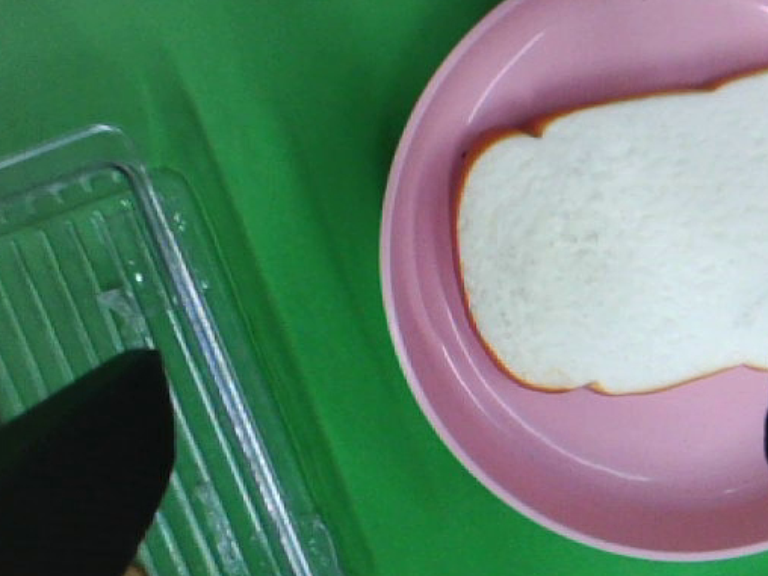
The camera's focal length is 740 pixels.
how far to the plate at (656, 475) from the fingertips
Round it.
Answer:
~7 in.
